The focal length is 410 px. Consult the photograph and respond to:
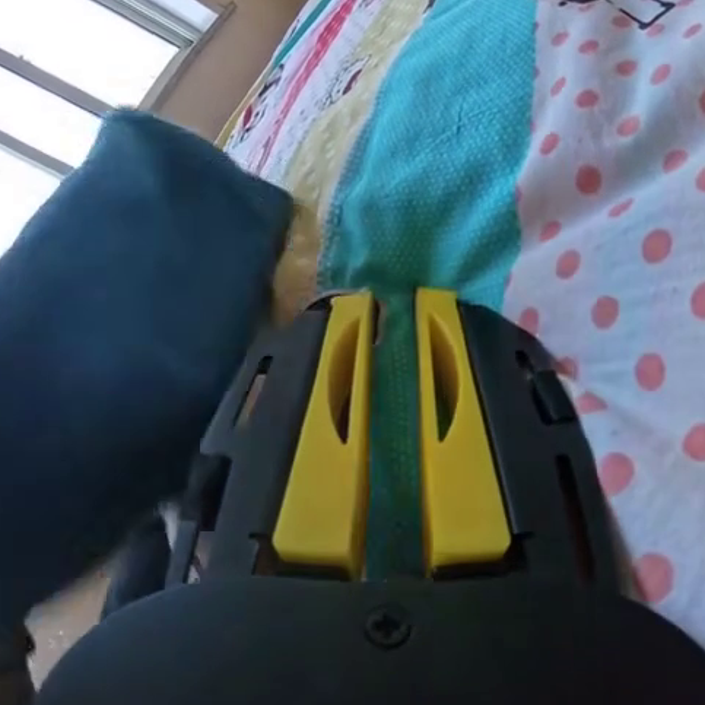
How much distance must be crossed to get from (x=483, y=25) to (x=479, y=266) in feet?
0.524

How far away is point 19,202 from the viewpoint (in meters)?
1.408

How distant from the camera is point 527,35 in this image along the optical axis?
14.8cm

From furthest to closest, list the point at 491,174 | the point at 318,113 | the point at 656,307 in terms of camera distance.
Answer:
the point at 318,113
the point at 491,174
the point at 656,307

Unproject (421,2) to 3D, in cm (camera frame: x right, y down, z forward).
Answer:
(5.8, -31.7, 28.4)

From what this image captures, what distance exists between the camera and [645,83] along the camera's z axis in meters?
0.095

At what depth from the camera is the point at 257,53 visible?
5.231 ft

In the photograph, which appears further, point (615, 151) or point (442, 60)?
point (442, 60)

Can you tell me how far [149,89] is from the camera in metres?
1.606

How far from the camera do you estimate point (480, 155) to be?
0.484ft

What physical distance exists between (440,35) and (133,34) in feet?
7.431

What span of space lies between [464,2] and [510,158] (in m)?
0.186

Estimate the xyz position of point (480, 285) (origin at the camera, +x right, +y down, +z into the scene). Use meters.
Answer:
(0.045, -0.023, 0.136)

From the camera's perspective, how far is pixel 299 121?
395 mm

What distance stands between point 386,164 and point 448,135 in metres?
0.038

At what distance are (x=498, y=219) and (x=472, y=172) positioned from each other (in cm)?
3.0

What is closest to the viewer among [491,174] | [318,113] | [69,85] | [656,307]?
[656,307]

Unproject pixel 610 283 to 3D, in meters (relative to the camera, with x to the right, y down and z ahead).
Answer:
(0.068, -0.017, 0.093)

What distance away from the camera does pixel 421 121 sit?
183 mm

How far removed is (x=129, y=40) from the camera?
59.93 inches

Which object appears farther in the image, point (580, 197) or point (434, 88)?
point (434, 88)
